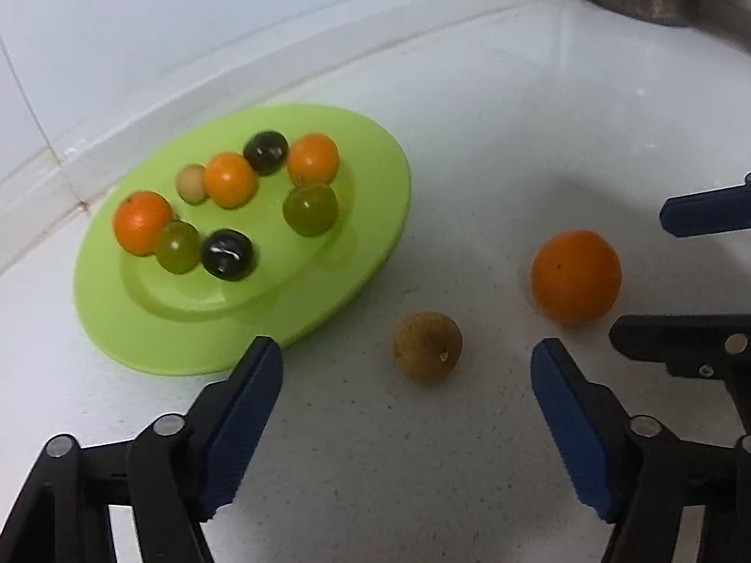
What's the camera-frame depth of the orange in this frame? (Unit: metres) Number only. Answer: 0.156
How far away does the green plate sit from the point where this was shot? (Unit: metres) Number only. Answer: 0.227
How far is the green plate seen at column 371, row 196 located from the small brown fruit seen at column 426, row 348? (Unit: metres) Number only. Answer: 0.102
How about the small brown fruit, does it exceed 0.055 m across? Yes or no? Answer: No.
